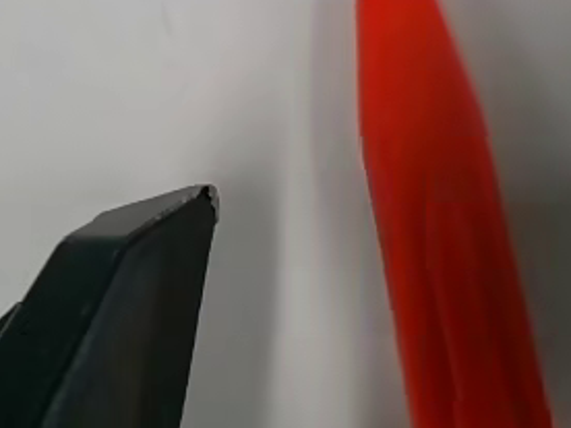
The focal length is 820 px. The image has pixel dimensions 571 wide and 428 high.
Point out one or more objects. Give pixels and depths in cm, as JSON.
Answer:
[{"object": "small orange screwdriver", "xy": [439, 230], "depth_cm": 9.8}]

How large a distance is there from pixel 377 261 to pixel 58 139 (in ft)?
0.158

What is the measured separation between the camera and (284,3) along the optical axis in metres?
0.116

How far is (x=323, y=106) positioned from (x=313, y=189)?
12 millimetres

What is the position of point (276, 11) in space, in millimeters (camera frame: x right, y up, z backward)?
(-1, 29, -116)

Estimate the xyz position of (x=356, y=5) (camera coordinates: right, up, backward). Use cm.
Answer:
(1.0, 2.9, -11.3)

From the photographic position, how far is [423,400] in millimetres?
95

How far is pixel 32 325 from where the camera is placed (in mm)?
72

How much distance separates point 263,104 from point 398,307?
3.4 centimetres

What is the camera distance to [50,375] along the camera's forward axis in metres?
0.068

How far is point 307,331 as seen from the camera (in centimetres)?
10.5

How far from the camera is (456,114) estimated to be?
0.339 ft

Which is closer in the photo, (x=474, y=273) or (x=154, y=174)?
(x=474, y=273)

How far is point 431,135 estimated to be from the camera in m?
0.103

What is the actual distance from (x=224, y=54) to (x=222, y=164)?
16mm

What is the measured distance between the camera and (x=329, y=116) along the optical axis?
11.1 cm
